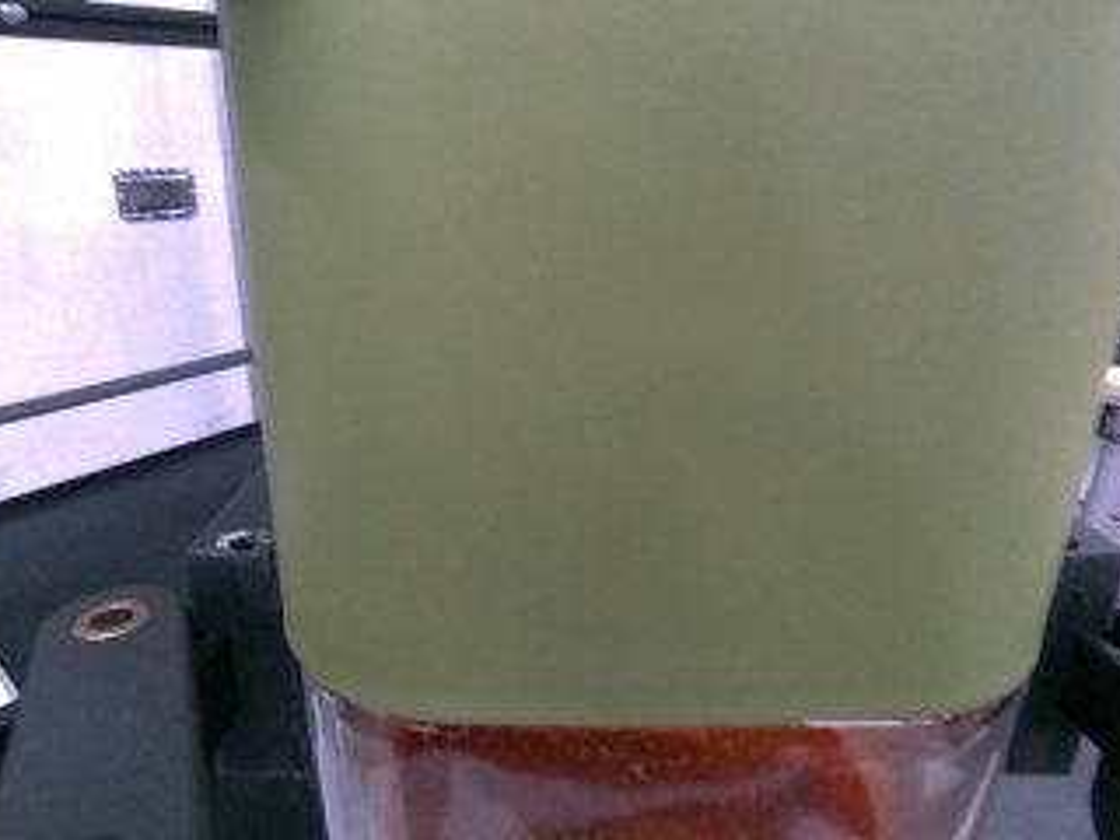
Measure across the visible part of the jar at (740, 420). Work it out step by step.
True span ≈ 6.1 cm
Edge pixels: (264, 420), (1090, 420)
Apparent span = 1090 - 264 = 826 px
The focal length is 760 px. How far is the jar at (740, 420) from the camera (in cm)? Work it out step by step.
Depth = focal length · true span / apparent span = 760 · 6.1 / 826 = 5.6 cm
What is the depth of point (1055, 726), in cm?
7.9
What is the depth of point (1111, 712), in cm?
7.1
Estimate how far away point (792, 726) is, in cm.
6.1
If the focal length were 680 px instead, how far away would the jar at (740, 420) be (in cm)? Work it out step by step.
Depth = focal length · true span / apparent span = 680 · 6.1 / 826 = 5.0 cm
